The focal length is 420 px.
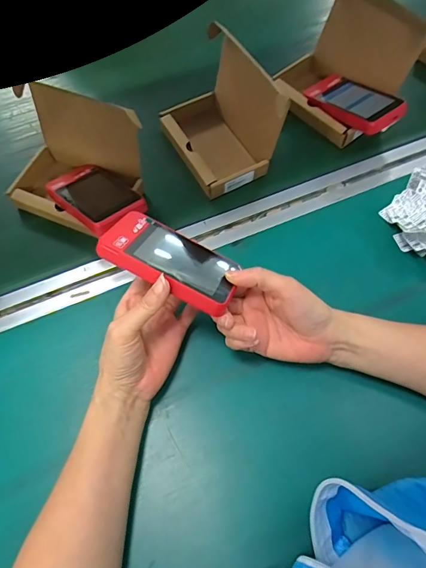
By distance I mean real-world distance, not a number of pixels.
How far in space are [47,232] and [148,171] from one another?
84.2 centimetres

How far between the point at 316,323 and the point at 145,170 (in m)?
1.06

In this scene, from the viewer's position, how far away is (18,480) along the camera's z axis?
1.287 ft

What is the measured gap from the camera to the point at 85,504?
1.027ft

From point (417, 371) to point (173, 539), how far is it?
0.818 ft

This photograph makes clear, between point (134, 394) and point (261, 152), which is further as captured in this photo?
point (261, 152)

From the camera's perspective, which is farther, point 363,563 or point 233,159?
point 233,159

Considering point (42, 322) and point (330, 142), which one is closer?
point (42, 322)

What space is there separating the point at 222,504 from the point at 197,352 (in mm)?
134

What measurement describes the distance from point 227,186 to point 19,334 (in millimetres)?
280

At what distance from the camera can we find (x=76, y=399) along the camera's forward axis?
1.395 feet

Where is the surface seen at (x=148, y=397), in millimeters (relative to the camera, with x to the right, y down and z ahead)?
(-56, 99, 367)

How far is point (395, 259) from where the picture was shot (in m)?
0.46

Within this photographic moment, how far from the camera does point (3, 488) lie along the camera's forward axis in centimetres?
38.5

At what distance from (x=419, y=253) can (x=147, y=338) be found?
30.8 centimetres

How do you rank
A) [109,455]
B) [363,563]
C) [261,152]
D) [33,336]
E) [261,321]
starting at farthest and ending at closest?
[261,152]
[33,336]
[261,321]
[109,455]
[363,563]

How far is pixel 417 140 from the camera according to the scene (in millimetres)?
553

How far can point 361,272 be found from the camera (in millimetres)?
444

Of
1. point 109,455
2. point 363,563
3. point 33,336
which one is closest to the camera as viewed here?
point 363,563

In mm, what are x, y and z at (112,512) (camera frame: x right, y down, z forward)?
(-78, 176, 322)

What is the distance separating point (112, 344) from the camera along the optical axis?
13.38 inches

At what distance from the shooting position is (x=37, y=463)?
1.316ft

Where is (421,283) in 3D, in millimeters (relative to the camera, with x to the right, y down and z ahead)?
(226, -1, 452)
